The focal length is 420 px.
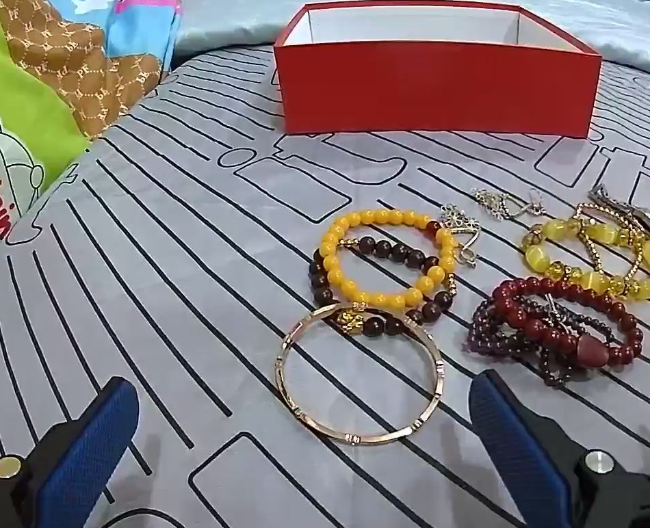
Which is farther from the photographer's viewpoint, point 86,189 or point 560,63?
point 86,189

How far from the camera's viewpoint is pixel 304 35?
1.158 ft

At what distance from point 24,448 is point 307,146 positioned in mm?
241

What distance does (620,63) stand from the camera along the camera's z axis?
1.316 ft

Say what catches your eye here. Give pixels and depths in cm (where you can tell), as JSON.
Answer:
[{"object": "yellow glass bracelet", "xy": [538, 259]}, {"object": "open red box", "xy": [436, 91], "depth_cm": 25.4}, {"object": "metal watch", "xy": [649, 220], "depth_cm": 18.6}, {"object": "gold bangle", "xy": [280, 363]}, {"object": "yellow bead bracelet", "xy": [368, 220]}, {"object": "grey lined bedsheet", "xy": [177, 304], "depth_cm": 18.4}]

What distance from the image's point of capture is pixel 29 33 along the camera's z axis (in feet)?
1.05

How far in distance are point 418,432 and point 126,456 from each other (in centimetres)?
10.6

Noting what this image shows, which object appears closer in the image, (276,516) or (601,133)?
(276,516)

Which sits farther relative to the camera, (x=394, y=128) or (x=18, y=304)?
(x=394, y=128)

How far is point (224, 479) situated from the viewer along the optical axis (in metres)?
0.13

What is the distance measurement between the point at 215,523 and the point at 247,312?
0.297ft

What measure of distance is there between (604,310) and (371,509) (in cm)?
13.2

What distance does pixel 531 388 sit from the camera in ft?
0.46

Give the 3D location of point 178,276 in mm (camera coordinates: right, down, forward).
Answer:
(-71, 6, 197)

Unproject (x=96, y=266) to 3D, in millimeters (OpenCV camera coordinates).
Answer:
(-124, 2, 206)

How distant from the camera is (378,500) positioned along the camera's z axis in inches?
4.64

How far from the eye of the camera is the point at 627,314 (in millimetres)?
151

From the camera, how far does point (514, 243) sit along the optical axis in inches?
7.68
